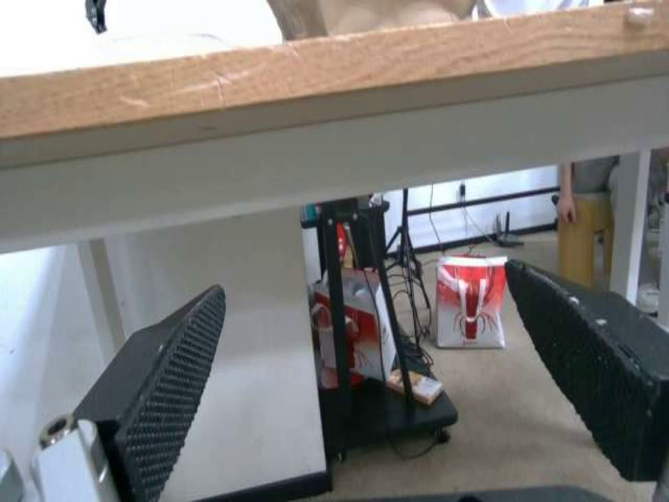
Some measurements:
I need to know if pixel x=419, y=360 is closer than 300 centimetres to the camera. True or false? true
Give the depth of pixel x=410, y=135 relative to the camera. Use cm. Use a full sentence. From where the picture was taken, pixel x=410, y=135 is about 25.8 centimetres away.
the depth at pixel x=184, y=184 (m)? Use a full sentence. In this image, the depth of pixel x=184, y=184 is roughly 0.253 metres.
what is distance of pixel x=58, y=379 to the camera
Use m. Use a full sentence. Along the camera's viewing axis, pixel x=58, y=379 is 0.839 metres out.
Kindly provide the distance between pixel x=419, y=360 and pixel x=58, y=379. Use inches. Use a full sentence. Taking depth into account, pixel x=419, y=360 and pixel x=58, y=379 are 44.8 inches apart.
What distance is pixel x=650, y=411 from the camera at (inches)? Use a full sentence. Pixel x=650, y=411 lies at roughly 2.5 inches from the camera.
